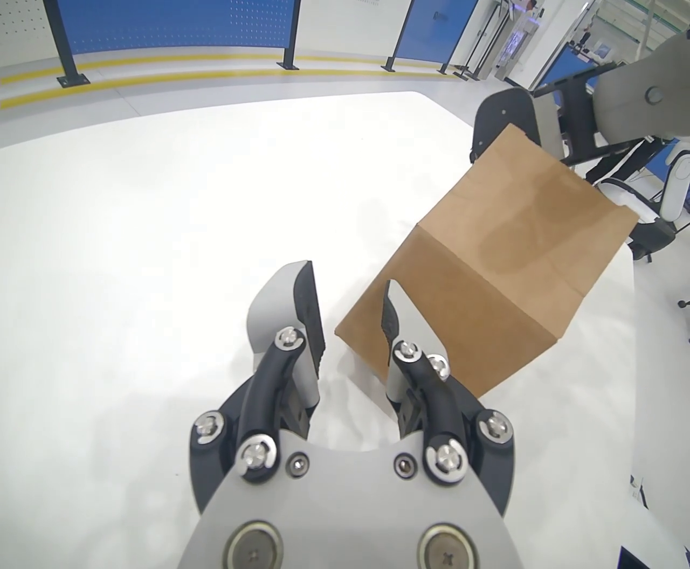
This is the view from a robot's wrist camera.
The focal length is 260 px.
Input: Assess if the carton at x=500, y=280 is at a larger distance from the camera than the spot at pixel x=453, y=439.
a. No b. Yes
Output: b. Yes
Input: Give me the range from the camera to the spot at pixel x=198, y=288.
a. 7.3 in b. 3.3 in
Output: a. 7.3 in
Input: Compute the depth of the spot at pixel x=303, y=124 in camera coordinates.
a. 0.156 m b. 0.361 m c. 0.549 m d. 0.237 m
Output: b. 0.361 m
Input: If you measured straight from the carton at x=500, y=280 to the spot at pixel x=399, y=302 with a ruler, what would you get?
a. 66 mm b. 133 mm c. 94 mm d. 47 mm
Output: d. 47 mm
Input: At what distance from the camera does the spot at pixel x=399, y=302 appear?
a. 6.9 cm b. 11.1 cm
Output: b. 11.1 cm
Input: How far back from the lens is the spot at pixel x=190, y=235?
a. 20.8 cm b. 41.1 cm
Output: a. 20.8 cm
